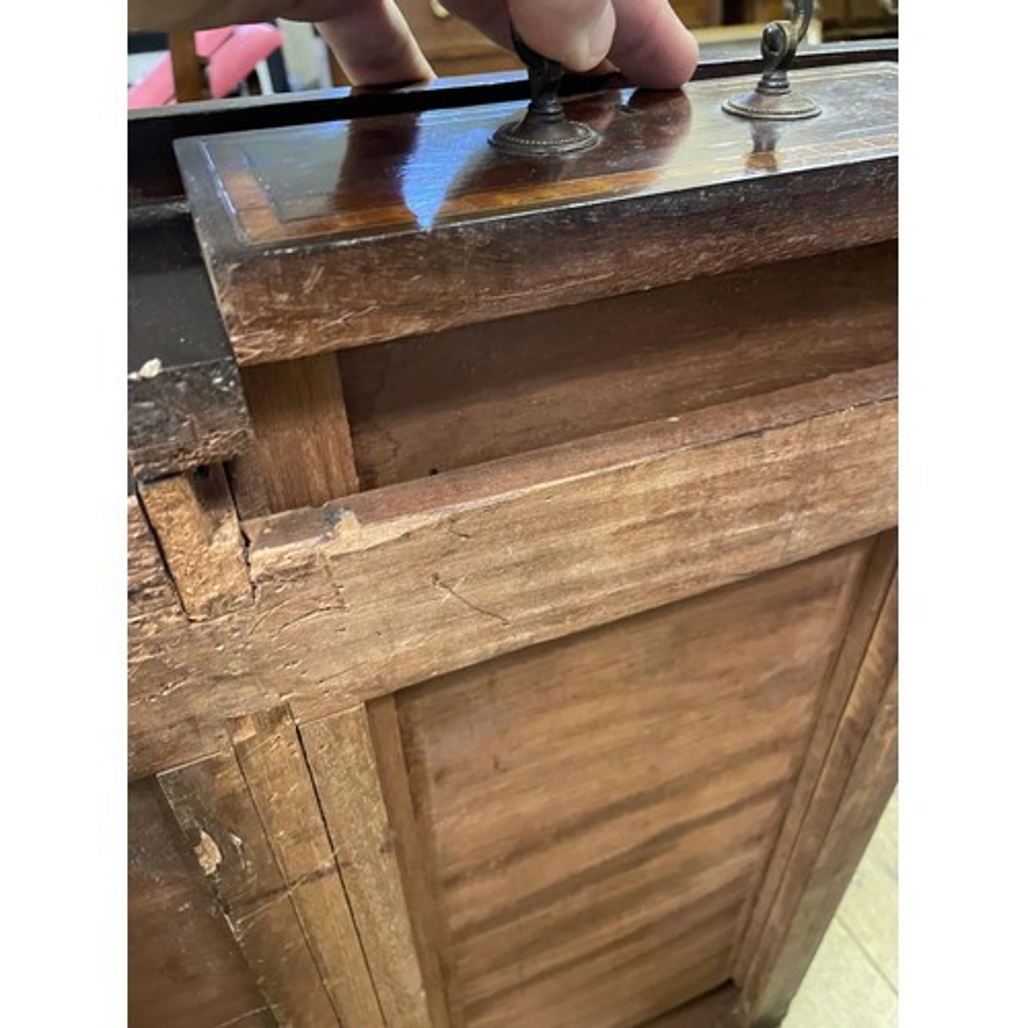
Of the spot at (x=874, y=628) and the spot at (x=399, y=517), the more remote from the camera is the spot at (x=874, y=628).
Relative to the camera, the wooden joint at pixel (x=200, y=539) sits at a depth of 38.0 cm.
The z-distance from the camera to the spot at (x=161, y=416) is 35.0 cm.
